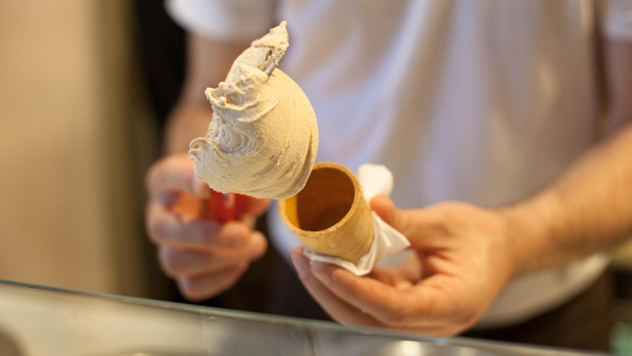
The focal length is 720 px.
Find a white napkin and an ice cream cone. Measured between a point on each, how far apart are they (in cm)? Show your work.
White napkin: pixel (380, 229), depth ~ 46.3 cm
Ice cream cone: pixel (331, 213), depth ~ 46.2 cm
Difference in the image plane ~ 3.4 cm
Depth difference = 46.3 - 46.2 = 0.1 cm
Straight-line distance = sqrt(difference in the image plane**2 + depth difference**2) = sqrt(3.4**2 + 0.1**2) = 3.4 cm
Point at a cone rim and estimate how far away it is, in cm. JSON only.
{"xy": [342, 220], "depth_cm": 43.2}
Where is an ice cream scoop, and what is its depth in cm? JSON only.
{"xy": [258, 126], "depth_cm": 39.4}
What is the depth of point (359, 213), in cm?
44.1
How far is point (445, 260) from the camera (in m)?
0.501
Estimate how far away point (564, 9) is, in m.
0.624
